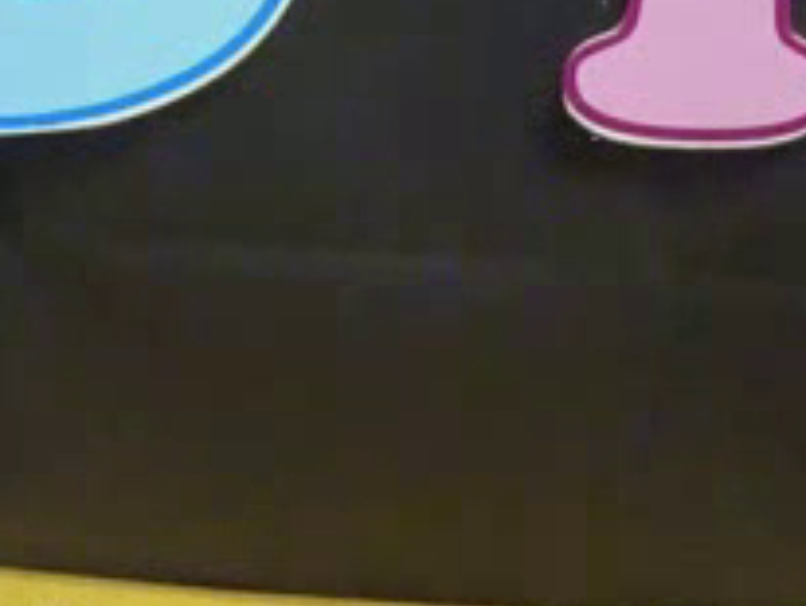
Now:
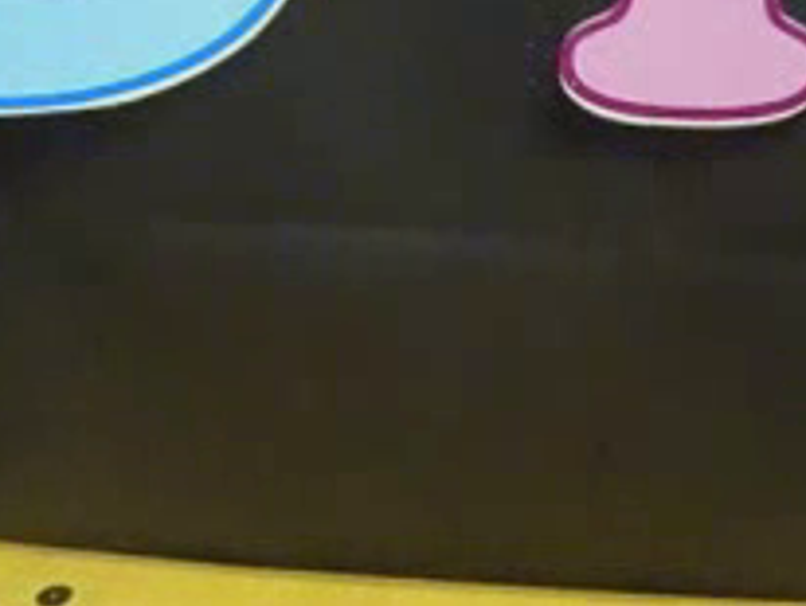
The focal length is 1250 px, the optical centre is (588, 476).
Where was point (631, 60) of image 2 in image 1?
[636, 79]
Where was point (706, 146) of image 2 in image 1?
[713, 168]
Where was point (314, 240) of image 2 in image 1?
[310, 263]
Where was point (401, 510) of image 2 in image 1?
[398, 536]
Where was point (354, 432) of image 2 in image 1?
[350, 457]
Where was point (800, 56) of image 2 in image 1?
out of view
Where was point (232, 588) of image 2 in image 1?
out of view
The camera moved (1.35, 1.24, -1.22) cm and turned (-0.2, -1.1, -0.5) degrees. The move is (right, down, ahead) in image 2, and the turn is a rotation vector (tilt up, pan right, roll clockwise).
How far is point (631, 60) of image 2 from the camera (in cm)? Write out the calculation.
In image 1: (636, 79)
Lens distortion: too large to triangulate
Depth ~ 50.5 cm
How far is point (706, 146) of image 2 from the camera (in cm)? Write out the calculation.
In image 1: (713, 168)
Lens distortion: too large to triangulate
Depth ~ 52.8 cm
